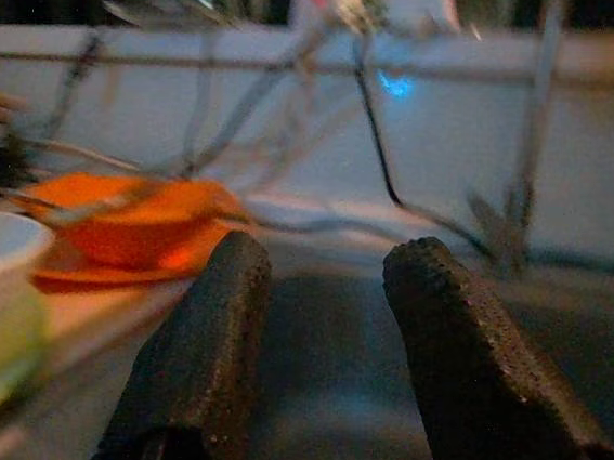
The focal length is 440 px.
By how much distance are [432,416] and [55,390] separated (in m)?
0.199

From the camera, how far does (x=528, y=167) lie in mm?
415

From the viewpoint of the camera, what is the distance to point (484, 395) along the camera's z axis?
6.5cm

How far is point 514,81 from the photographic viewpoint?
0.439m

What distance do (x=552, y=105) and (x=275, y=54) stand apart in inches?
11.79

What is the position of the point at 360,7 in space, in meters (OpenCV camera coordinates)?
(0.058, -0.243, 0.465)

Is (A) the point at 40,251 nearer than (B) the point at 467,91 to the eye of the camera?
Yes

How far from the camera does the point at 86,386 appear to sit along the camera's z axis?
214 millimetres

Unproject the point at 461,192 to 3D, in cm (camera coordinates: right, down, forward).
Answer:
(17.0, -4.2, 47.6)

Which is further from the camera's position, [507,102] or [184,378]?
[507,102]

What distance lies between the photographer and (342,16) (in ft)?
1.515

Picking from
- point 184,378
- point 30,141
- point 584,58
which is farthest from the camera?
point 30,141

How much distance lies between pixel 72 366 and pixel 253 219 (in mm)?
325

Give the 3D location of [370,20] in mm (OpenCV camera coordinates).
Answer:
(68, -222, 453)

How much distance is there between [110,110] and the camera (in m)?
0.581

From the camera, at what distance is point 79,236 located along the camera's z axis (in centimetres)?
34.2

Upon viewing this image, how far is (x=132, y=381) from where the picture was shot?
0.063 metres

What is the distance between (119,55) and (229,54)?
15.9 centimetres

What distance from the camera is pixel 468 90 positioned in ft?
1.490

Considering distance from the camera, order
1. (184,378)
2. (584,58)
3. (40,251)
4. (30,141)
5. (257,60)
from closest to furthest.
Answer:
1. (184,378)
2. (40,251)
3. (584,58)
4. (257,60)
5. (30,141)

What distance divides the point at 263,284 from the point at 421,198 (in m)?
0.430

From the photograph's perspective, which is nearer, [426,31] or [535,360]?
[535,360]

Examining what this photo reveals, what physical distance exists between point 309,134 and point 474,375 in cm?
47.2
